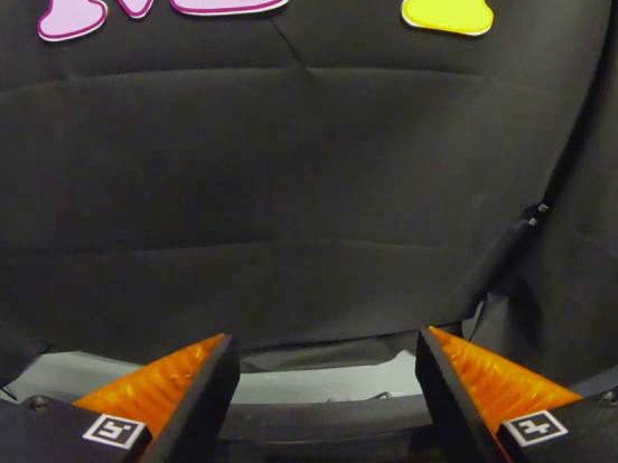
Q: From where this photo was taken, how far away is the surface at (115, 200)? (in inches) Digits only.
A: 21.5
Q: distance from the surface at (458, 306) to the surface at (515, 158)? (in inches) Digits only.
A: 18.6
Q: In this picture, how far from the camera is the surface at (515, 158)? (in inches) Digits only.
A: 23.4
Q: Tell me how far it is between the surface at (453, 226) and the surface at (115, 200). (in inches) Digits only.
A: 24.4
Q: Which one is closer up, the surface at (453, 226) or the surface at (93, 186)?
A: surface at (93, 186)
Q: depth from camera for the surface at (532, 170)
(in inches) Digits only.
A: 24.4
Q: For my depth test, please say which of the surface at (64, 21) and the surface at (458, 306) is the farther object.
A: surface at (458, 306)
